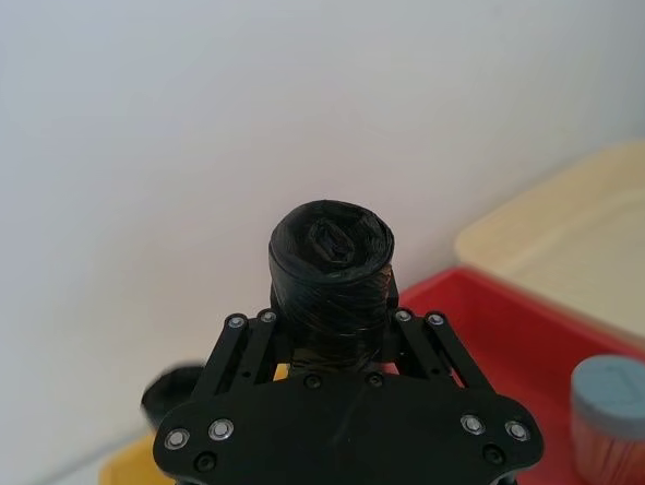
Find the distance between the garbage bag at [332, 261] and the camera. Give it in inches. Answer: Around 5.8 inches.
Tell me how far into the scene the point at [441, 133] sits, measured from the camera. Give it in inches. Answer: Estimated at 18.2 inches.
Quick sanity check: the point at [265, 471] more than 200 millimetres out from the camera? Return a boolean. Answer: false
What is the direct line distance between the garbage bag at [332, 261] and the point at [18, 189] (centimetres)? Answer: Close to 25.6 centimetres.
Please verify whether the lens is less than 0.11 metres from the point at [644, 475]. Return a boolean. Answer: false
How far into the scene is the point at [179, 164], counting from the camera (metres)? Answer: 0.338 metres.
